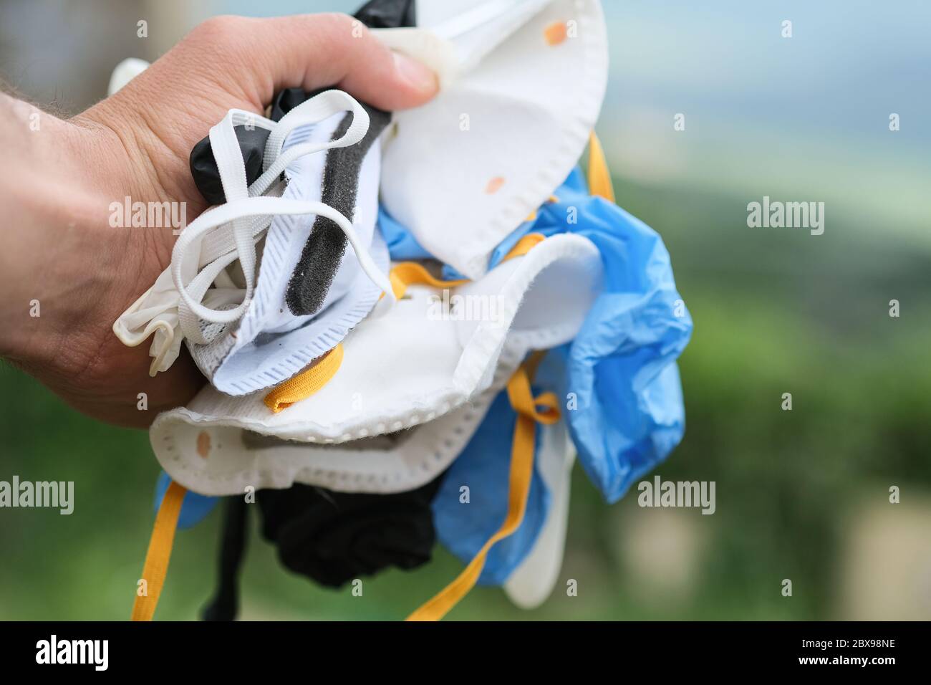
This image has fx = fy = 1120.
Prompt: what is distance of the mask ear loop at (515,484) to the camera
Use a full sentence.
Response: Measured from the camera, the mask ear loop at (515,484) is 37.8 centimeters away.

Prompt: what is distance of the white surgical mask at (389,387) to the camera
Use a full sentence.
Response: Measured from the camera, the white surgical mask at (389,387) is 32.8 centimeters away.

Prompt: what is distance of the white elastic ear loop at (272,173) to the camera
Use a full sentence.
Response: Measured from the camera, the white elastic ear loop at (272,173) is 31.2 centimeters away.

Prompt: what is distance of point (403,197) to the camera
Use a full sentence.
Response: Measured from the camera, point (403,197) is 37.2 centimeters away.

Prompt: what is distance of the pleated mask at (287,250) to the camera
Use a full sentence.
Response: Measured from the camera, the pleated mask at (287,250) is 31.0 centimeters away.

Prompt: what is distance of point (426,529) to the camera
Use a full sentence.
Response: Measured from the camera, point (426,529) is 41.4 centimeters away.

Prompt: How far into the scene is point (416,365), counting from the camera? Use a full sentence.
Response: Point (416,365) lies at roughly 33.4 centimeters from the camera.

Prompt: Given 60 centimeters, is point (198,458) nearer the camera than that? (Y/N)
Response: Y.

